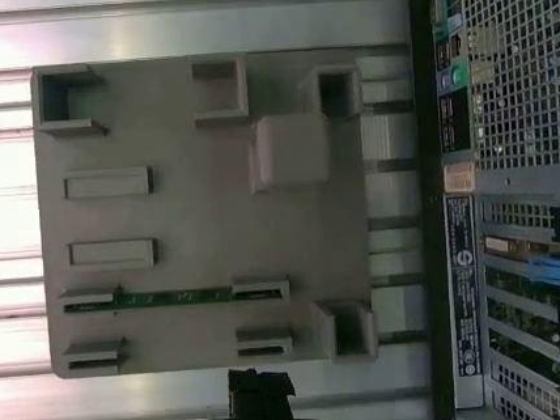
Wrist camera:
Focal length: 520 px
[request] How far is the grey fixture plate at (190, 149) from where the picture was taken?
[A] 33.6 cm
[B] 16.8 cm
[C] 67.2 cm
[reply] [A] 33.6 cm
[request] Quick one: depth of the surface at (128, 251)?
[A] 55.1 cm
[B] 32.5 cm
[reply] [B] 32.5 cm
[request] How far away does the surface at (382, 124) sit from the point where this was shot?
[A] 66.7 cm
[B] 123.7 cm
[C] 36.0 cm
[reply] [C] 36.0 cm
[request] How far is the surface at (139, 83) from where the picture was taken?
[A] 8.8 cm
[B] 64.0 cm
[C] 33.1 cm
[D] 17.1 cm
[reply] [C] 33.1 cm
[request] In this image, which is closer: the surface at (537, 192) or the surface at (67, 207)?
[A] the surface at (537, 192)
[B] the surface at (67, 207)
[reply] [A] the surface at (537, 192)
